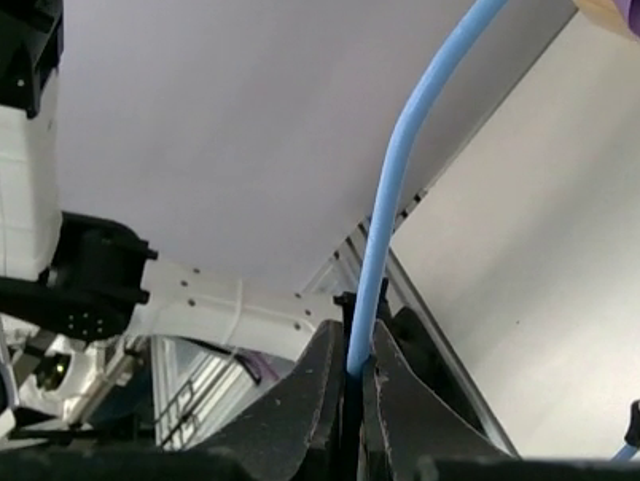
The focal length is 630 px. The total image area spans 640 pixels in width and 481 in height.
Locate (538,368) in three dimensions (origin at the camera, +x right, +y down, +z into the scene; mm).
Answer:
(213, 125, 590)

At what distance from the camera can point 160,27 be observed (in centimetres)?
73.3

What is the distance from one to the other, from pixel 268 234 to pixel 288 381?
82.5 cm

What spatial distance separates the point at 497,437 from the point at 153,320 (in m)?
0.342

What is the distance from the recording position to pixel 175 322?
56.0 cm

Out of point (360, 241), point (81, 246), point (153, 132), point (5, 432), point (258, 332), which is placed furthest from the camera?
point (360, 241)

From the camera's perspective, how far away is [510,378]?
613 millimetres

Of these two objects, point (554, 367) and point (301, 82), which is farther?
point (301, 82)

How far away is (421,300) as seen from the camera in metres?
0.770

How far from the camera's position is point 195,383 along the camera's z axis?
3.524ft

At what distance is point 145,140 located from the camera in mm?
803

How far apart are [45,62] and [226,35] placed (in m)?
0.402

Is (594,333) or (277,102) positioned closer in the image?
(594,333)

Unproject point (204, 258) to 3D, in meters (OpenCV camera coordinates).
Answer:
(-0.165, 0.027, 0.920)

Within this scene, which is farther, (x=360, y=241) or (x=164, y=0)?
(x=360, y=241)

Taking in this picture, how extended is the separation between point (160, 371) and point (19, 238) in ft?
2.588

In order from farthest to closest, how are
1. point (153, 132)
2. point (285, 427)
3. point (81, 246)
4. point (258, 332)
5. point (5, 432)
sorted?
1. point (153, 132)
2. point (5, 432)
3. point (258, 332)
4. point (81, 246)
5. point (285, 427)

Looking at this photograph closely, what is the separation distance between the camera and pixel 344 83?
2.697ft

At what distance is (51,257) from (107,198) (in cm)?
33.5

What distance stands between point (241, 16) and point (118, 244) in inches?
13.38

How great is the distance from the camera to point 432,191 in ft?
2.775

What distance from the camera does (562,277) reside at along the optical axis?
0.612 meters

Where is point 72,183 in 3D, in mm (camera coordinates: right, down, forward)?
(-311, -71, 811)
